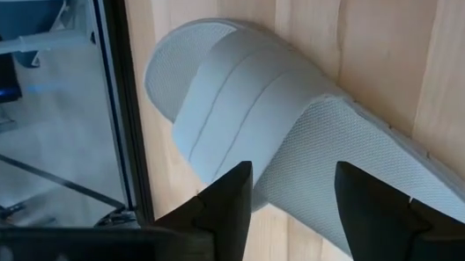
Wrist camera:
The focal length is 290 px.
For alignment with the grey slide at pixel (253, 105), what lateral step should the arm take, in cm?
2.0 cm left
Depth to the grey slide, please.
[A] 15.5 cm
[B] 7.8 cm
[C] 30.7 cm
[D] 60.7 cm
A
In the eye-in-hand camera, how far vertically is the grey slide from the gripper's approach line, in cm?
1.2 cm up
